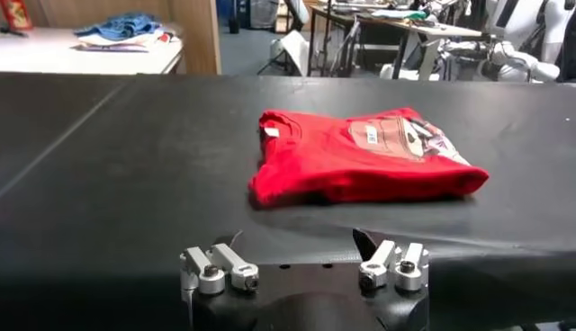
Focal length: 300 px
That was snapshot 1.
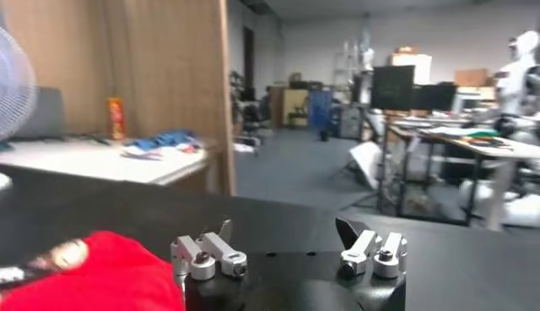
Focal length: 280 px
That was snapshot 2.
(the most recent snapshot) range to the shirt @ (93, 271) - 349 millimeters
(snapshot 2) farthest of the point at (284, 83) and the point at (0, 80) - the point at (284, 83)
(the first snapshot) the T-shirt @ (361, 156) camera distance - 368 millimeters
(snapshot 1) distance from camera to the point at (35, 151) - 399 millimeters
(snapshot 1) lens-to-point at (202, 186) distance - 354 millimeters
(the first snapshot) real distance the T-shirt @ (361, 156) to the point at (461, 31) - 1757 millimeters
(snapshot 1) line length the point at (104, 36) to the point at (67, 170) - 694 millimeters
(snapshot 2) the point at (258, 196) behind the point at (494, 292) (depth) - 2492 millimeters
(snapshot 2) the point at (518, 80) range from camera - 2150 millimeters
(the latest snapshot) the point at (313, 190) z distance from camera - 3020 millimeters
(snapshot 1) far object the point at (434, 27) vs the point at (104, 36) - the point at (434, 27)
